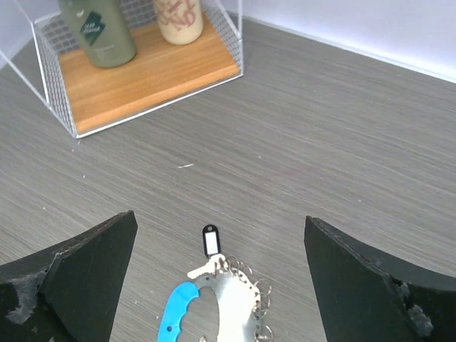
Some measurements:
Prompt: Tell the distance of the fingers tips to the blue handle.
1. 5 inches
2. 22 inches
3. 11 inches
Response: 3.

